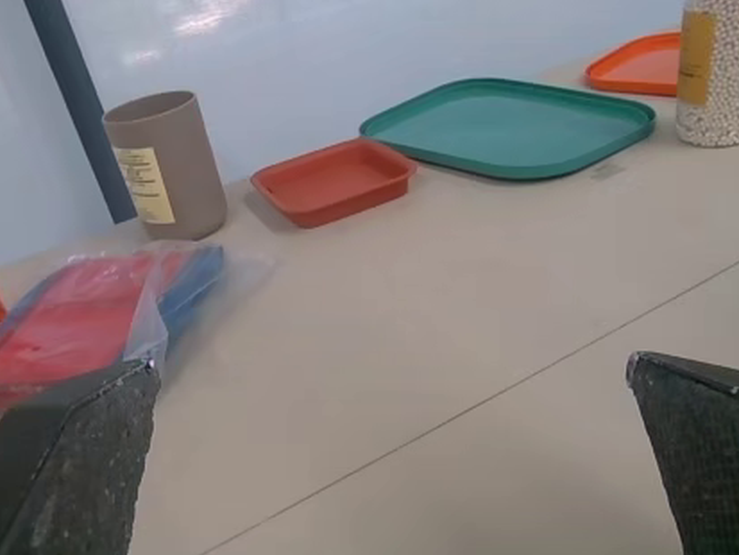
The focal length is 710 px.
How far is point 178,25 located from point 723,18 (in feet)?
1.609

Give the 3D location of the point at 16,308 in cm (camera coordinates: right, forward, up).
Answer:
(-21.6, 42.8, -1.9)

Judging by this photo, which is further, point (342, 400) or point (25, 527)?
point (342, 400)

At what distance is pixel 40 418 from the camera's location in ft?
0.231

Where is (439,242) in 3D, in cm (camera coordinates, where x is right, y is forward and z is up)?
(4.6, 46.6, 2.2)

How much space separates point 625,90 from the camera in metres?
0.649

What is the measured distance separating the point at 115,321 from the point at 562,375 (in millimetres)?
239

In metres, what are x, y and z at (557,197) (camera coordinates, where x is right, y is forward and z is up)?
(0.129, 0.492, 0.054)

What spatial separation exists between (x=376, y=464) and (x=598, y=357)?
0.121 metres

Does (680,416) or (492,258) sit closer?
(680,416)

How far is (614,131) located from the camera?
1.874 feet

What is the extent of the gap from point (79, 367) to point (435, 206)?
269 mm

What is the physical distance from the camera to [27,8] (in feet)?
2.059

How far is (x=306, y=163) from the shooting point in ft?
1.977

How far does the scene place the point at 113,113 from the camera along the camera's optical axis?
1.758ft

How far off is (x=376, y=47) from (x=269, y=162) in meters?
0.177

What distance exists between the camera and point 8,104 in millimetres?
658

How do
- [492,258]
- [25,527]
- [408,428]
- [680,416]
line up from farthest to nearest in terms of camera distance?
1. [492,258]
2. [408,428]
3. [680,416]
4. [25,527]

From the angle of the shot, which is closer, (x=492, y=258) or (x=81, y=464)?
(x=81, y=464)

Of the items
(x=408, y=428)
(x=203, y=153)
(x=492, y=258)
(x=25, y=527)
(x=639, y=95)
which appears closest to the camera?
(x=25, y=527)

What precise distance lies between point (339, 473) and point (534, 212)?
25.3cm

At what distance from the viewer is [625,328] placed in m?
0.353

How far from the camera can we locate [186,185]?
51.6 centimetres
